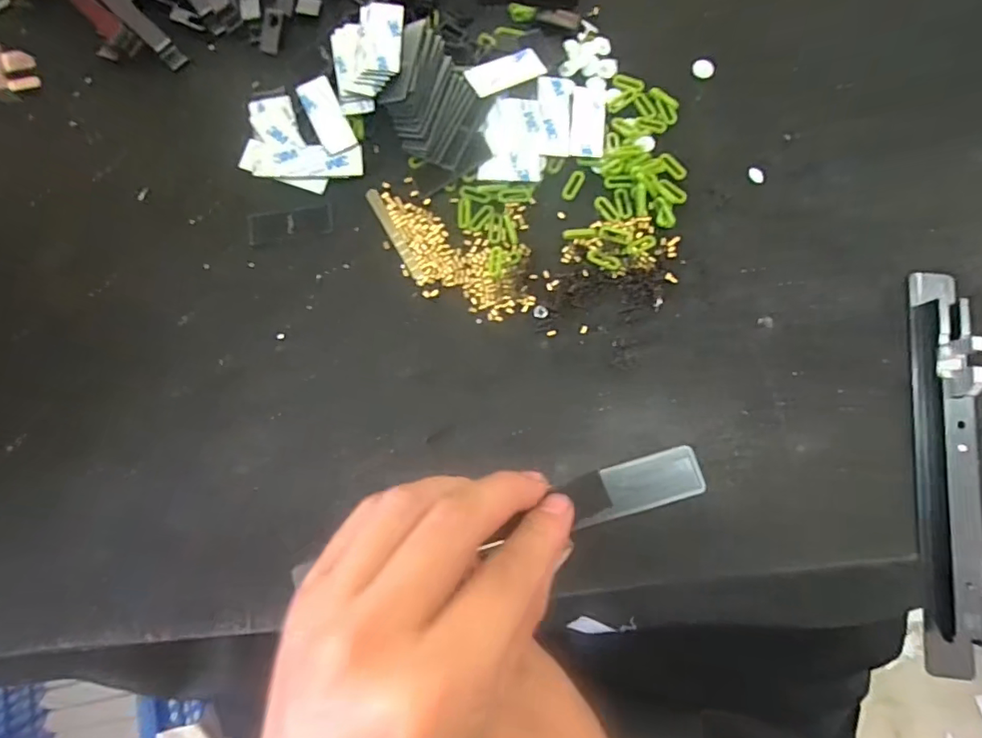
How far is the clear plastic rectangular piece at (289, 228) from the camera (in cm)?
31.5
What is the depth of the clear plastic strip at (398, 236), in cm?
31.0
